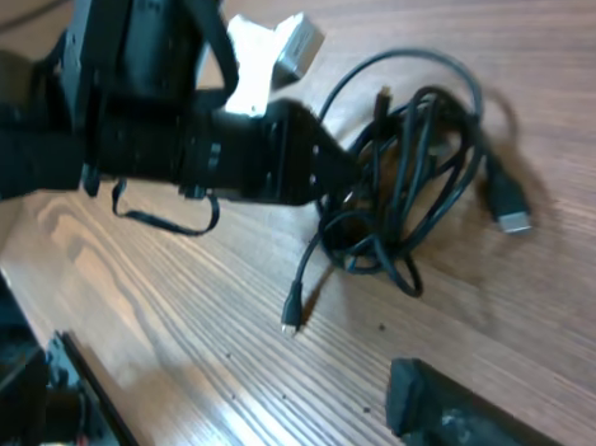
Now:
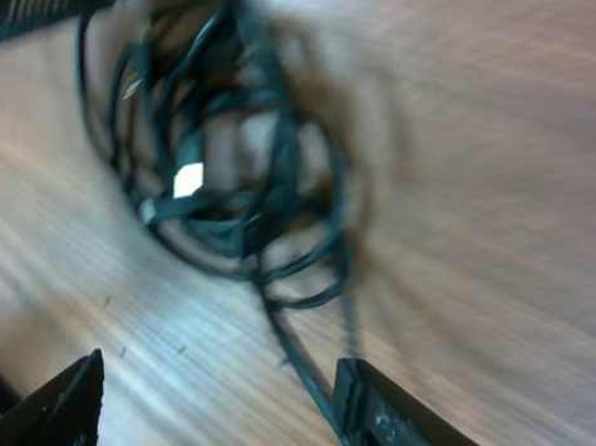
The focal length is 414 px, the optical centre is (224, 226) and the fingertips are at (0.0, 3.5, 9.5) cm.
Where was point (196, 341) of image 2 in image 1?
[296, 391]
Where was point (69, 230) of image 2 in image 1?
[208, 302]
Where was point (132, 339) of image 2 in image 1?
[242, 388]
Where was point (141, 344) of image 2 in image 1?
[248, 393]
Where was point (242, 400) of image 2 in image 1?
[327, 444]
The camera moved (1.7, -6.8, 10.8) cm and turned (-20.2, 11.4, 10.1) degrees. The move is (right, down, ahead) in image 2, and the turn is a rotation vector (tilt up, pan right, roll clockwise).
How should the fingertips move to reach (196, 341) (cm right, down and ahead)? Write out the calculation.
Same point in image 1: (296, 391)
Lens distortion: small
Without the rotation = (296, 391) rotated by (20.2, -11.4, -10.1) degrees = (224, 229)
Shift in y = 229 − 341 = -112 px
Pixels from centre = 229 − 226 = 3 px
Depth = (focal length × move down − pixels from centre × move ahead) ÷ shift = (414 × (-6.8) − 3 × 10.8) ÷ (-112) = (-2815.2 − 32.4) ÷ (-112) = -2847.6 ÷ (-112) = 25.4 cm
Right of the camera = (x − centre x) × depth ÷ focal length = (196 − 224) × 25.4 ÷ 414 = -1.7 cm
Down from the camera = (y − centre y) × depth ÷ focal length = (341 − 226) × 25.4 ÷ 414 = 7.1 cm
Offset = (right, down, depth) − fingertips = (-1.7, 7.1, 25.4) − (0.0, 3.5, 9.5) = (-1.7, 3.6, 15.9) cm
Would closing now pinch that exact spot? no
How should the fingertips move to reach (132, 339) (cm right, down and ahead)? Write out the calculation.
Same point in image 1: (242, 388)
Lens distortion: small
Without the rotation = (242, 388) rotated by (20.2, -11.4, -10.1) degrees = (174, 237)
Shift in y = 237 − 339 = -102 px
Pixels from centre = 237 − 226 = 11 px
Depth = (focal length × move down − pixels from centre × move ahead) ÷ shift = (414 × (-6.8) − 11 × 10.8) ÷ (-102) = (-2815.2 − 118.8) ÷ (-102) = -2934 ÷ (-102) = 28.8 cm
Right of the camera = (x − centre x) × depth ÷ focal length = (132 − 224) × 28.8 ÷ 414 = -6.4 cm
Down from the camera = (y − centre y) × depth ÷ focal length = (339 − 226) × 28.8 ÷ 414 = 7.9 cm
Offset = (right, down, depth) − fingertips = (-6.4, 7.9, 28.8) − (0.0, 3.5, 9.5) = (-6.4, 4.4, 19.3) cm
Would closing now pinch that exact spot? no
